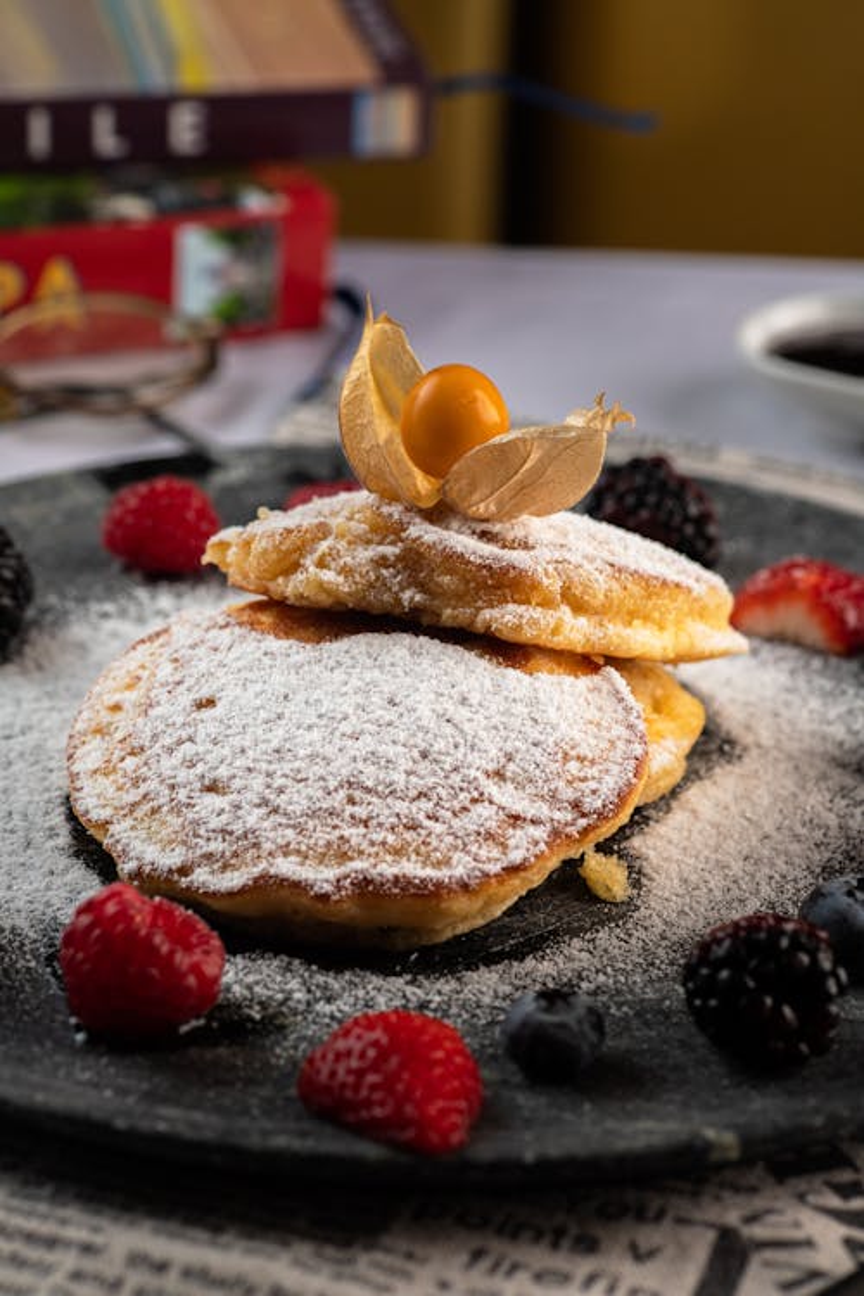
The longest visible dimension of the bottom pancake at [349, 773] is 3.2 in.
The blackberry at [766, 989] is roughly 0.8 in across.
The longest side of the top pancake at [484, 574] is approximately 3.1 in.
